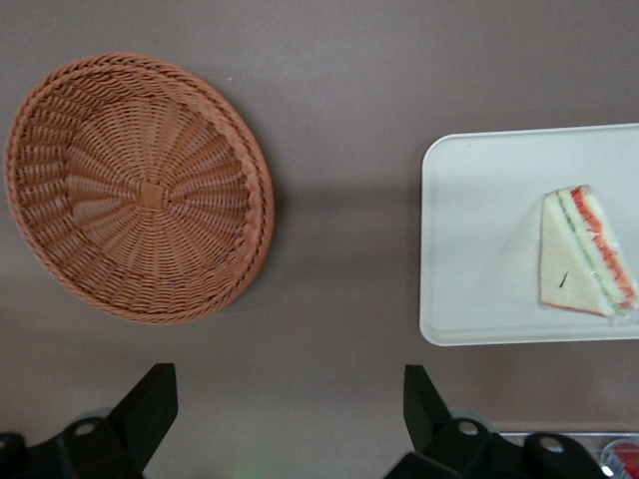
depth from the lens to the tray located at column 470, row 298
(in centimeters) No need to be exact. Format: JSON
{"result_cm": 49}
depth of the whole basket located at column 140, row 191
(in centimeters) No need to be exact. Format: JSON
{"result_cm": 45}
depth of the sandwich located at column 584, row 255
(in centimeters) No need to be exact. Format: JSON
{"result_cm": 40}
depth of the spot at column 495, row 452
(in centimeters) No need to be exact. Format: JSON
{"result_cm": 10}
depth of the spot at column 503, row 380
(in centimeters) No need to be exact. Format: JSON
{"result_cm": 53}
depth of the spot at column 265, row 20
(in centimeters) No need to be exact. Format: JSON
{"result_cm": 40}
